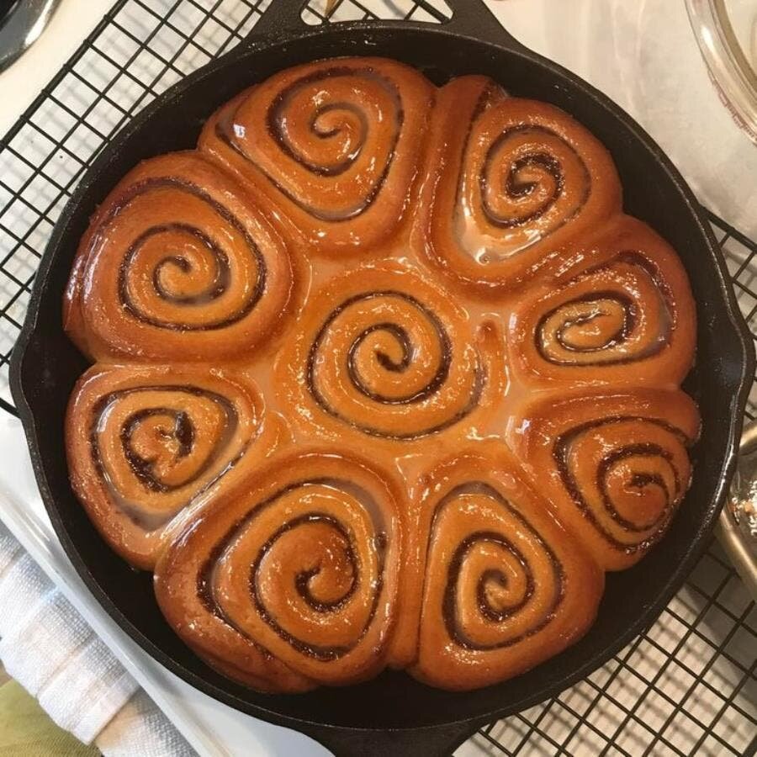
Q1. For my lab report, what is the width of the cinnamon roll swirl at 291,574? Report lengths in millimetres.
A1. 93mm or so.

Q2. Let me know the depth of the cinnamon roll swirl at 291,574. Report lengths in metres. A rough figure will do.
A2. It's roughly 0.59m from the lens.

